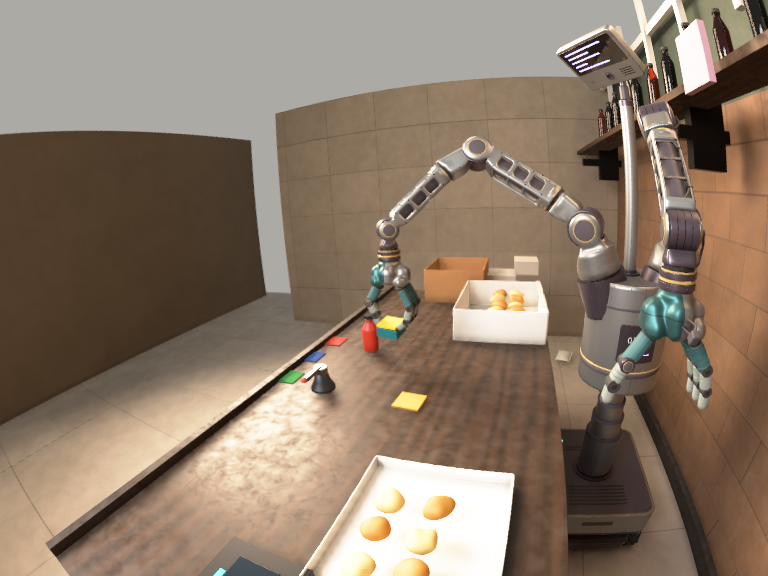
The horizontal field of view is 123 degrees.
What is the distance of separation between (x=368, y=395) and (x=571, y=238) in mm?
882

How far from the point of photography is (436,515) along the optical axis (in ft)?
1.891

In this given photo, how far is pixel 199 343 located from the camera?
12.963 ft

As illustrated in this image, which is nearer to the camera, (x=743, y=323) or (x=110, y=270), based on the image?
(x=743, y=323)

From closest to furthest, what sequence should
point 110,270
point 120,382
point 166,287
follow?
1. point 120,382
2. point 110,270
3. point 166,287

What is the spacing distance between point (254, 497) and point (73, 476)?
213.6cm

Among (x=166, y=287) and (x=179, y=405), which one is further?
(x=166, y=287)

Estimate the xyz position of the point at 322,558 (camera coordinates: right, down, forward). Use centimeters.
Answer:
(-11.9, 52.2, 54.7)

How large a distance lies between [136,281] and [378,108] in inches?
136.31

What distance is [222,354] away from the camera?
3.620 m

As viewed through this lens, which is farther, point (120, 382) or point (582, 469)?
point (120, 382)

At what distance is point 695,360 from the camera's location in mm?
521

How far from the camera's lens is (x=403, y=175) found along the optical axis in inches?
144.14

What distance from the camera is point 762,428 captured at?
0.721 m

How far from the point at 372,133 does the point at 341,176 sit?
605 millimetres

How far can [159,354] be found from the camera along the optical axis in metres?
3.627

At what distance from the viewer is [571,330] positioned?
11.283ft

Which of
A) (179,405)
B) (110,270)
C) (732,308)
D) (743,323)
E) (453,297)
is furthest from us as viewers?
(110,270)

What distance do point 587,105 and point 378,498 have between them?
3701 millimetres

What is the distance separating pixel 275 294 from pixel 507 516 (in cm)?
588.5

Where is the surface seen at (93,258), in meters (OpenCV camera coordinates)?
(-3.185, -0.323, 3.015)

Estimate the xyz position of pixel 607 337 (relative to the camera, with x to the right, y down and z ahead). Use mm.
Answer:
(780, 173, 1075)

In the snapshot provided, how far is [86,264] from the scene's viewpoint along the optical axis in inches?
115.44
